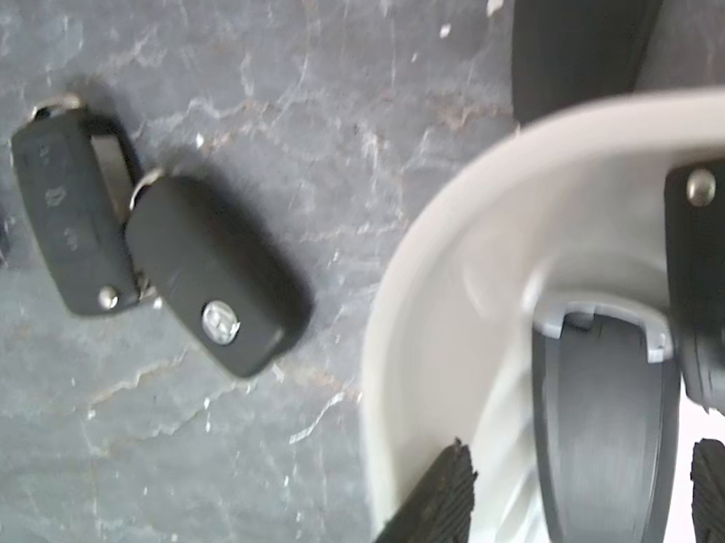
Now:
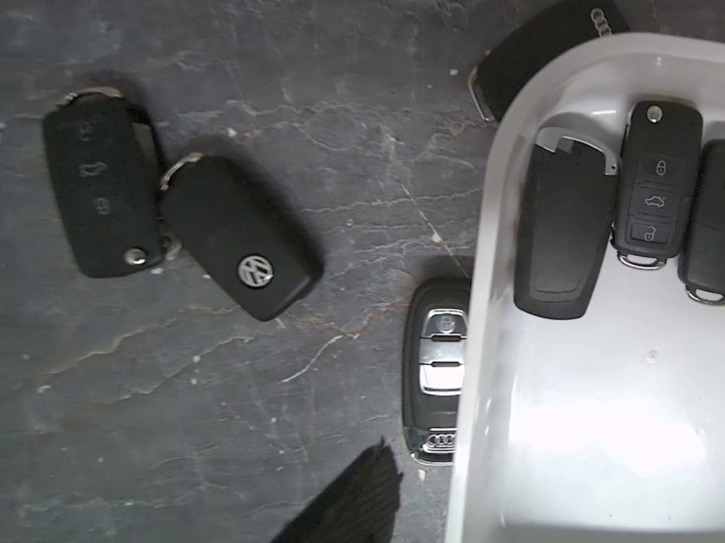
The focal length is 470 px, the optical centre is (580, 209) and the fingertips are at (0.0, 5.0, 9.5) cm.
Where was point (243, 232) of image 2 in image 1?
[201, 272]
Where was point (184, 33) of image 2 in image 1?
[136, 19]
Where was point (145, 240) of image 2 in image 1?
[115, 278]
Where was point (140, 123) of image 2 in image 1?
[105, 137]
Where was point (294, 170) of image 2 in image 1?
[268, 186]
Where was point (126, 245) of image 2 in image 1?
[99, 283]
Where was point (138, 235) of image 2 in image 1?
[108, 273]
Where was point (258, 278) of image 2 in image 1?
[222, 331]
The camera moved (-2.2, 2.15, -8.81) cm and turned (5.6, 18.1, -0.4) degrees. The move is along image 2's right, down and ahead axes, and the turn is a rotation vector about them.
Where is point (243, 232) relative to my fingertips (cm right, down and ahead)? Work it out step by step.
Same point in image 1: (201, 272)
Lens distortion: small
Without the rotation = (201, 272) rotated by (-5.6, -18.1, 0.4) degrees = (-160, 354)
Disparity in x = -160 - 243 = -403 px
Pixels from centre = -160 - 580 = -740 px
Depth = (focal length × move right - pixels from centre × move ahead) / disparity = (470 × (-2.2) - (-740) × (-8.81)) / (-403) = (-1034 - 6519.4) / (-403) = -7553.4 / (-403) = 18.7 cm
Right of the camera = (x - centre x) × depth / focal length = (243 - 580) × 18.7 / 470 = -13.4 cm
Down from the camera = (y - centre y) × depth / focal length = (232 - 209) × 18.7 / 470 = 0.9 cm
From the fingertips = (right, down, depth) - fingertips = (-13.4, 0.9, 18.7) - (0.0, 5.0, 9.5) = (-13.4, -4.1, 9.2) cm
Between the fingers? no
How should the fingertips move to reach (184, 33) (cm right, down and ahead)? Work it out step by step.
Same point in image 1: (136, 19)
Lens distortion: small
Without the rotation = (136, 19) rotated by (-5.6, -18.1, 0.4) degrees = (-243, -14)
Disparity in x = -243 - 184 = -427 px
Pixels from centre = -243 - 580 = -823 px
Depth = (focal length × move right - pixels from centre × move ahead) / disparity = (470 × (-2.2) - (-823) × (-8.81)) / (-427) = (-1034 - 7250.63) / (-427) = -8284.63 / (-427) = 19.4 cm
Right of the camera ≈ -16.4 cm
Down from the camera ≈ -6.8 cm
From the fingertips = (right, down, depth) - fingertips = (-16.4, -6.8, 19.4) - (0.0, 5.0, 9.5) = (-16.4, -11.8, 9.9) cm
Between the fingers? no
